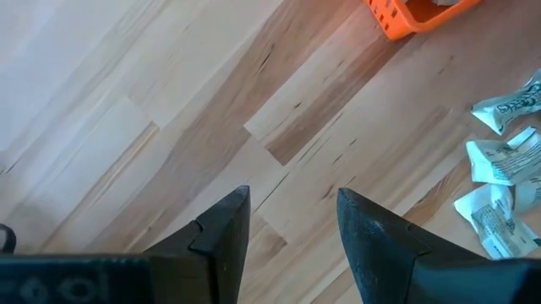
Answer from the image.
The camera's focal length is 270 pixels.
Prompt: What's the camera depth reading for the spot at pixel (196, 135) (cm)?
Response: Roughly 21.3 centimeters.

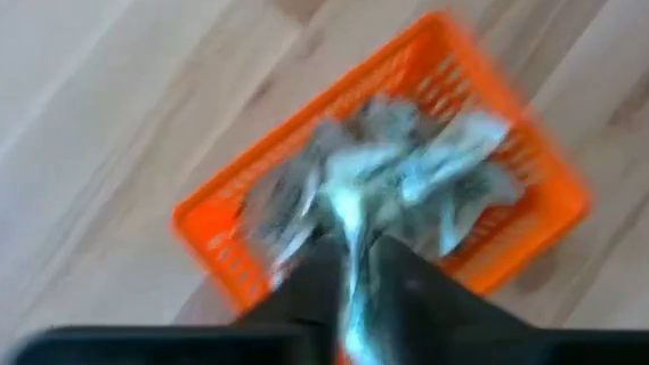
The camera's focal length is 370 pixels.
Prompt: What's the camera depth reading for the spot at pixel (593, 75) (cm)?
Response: Roughly 22.0 centimeters.

